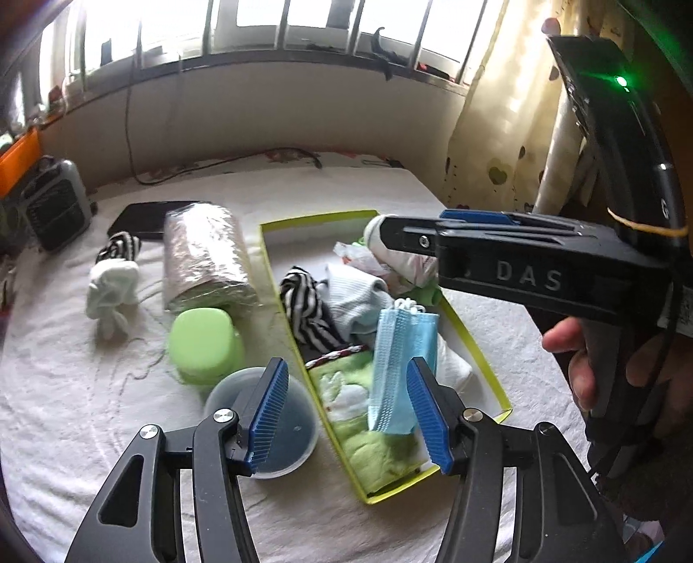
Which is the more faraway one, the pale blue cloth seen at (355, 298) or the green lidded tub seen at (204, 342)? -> The pale blue cloth
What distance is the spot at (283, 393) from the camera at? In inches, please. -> 4.3 in
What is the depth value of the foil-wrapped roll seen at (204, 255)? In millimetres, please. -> 191 mm
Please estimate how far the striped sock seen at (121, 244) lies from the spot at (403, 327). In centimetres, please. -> 30.5 cm
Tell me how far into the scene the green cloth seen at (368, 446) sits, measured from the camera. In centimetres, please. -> 16.3 cm
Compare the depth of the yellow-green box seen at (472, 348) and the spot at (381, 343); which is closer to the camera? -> The spot at (381, 343)
